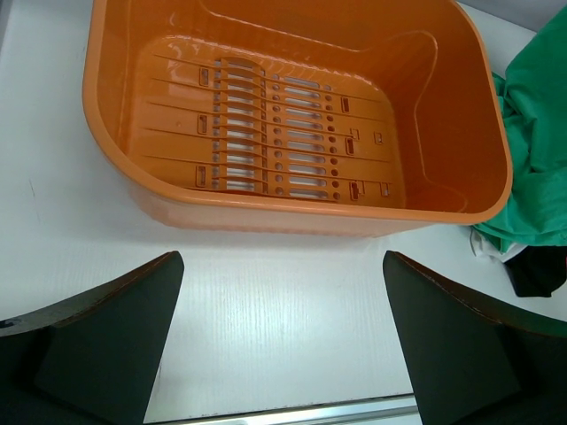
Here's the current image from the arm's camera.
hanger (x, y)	Not in this picture
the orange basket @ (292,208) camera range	25 cm
